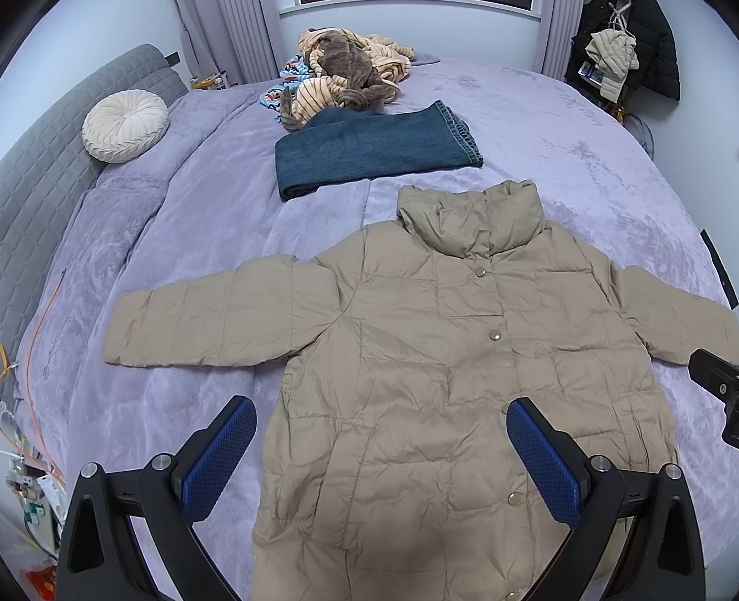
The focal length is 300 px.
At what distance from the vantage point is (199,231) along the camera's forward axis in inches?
20.55

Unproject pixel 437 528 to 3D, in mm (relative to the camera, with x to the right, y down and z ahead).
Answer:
(69, 233, 237)

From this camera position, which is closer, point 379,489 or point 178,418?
point 379,489

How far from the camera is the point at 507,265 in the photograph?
41.2 centimetres

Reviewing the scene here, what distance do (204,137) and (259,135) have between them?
0.403 metres

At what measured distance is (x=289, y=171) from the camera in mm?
567

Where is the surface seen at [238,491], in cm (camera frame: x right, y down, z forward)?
(-16.7, 23.5, 29.3)

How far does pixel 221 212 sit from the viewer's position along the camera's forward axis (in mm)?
541

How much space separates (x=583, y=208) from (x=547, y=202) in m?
0.086

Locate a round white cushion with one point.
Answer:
(124, 125)

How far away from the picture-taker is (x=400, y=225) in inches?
18.00

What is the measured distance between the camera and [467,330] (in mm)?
371

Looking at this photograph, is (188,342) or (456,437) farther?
(188,342)

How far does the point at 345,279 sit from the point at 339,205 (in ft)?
0.588

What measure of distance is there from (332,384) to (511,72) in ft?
4.554

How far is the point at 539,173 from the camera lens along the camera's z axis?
1.811ft

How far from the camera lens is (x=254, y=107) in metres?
0.786

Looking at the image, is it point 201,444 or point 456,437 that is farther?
point 456,437

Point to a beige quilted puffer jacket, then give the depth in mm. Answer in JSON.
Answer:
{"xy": [425, 349], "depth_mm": 359}
